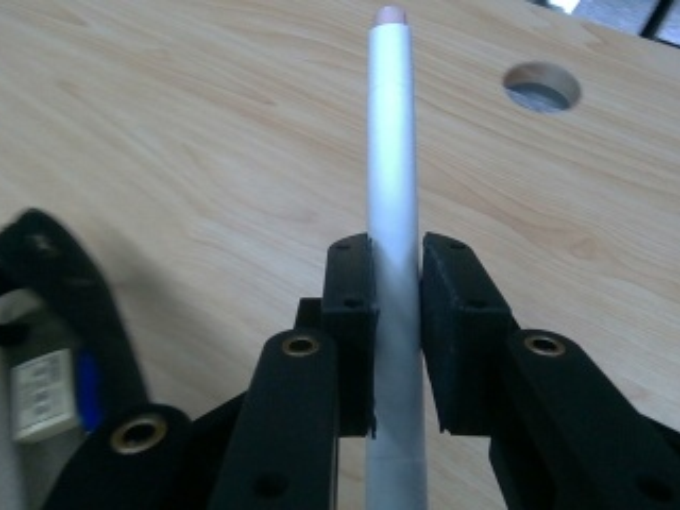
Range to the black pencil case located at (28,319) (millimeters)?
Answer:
227 millimeters.
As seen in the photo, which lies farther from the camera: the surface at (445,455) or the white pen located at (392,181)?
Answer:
The surface at (445,455).
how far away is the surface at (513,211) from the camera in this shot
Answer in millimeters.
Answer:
248 millimeters.
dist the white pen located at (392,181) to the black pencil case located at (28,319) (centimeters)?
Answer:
21.1 centimeters.
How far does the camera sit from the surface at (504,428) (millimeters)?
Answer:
72 millimeters.
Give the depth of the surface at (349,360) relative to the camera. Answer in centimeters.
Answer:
7.7 centimeters.
